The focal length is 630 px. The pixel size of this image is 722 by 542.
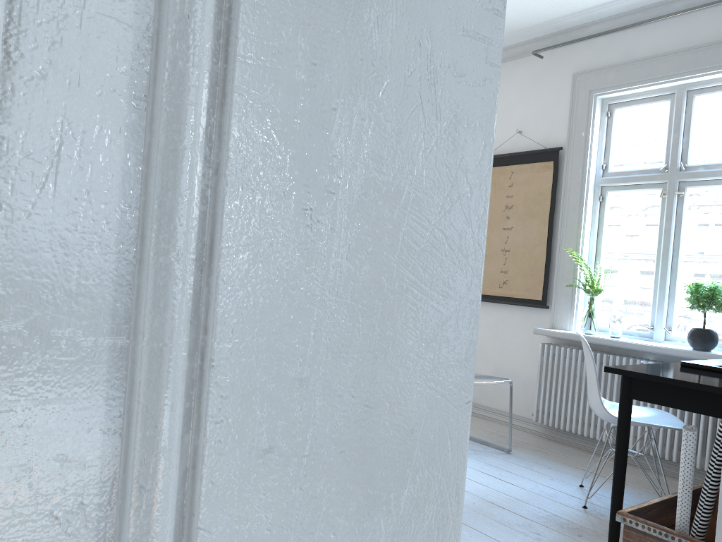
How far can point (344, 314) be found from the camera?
8.6 inches

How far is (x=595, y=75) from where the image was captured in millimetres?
4207

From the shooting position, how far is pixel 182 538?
0.63ft

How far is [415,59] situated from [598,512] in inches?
124

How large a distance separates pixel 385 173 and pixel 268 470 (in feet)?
0.36

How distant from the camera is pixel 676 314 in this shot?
12.6 ft

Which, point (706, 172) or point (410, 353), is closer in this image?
point (410, 353)

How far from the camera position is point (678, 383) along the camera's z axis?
2132mm

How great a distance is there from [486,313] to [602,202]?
1196 mm

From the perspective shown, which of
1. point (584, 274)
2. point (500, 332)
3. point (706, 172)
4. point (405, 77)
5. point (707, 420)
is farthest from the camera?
point (500, 332)

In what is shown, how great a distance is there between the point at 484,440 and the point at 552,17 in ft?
9.23

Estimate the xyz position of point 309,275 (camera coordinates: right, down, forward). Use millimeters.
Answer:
(-17, -2, 209)

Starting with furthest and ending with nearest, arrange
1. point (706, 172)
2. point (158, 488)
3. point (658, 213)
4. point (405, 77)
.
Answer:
1. point (658, 213)
2. point (706, 172)
3. point (405, 77)
4. point (158, 488)

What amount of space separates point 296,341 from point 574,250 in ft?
14.2

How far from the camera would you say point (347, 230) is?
0.22 metres

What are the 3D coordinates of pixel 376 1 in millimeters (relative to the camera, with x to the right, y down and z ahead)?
(6, -98, 219)

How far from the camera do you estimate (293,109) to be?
0.66ft

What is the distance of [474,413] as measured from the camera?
484 centimetres

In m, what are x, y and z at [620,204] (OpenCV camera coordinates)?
(1.73, -0.52, 4.18)

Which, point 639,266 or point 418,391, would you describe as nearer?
point 418,391

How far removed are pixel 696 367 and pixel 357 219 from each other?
8.76ft

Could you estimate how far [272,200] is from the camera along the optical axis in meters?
0.20

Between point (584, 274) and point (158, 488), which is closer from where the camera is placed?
point (158, 488)
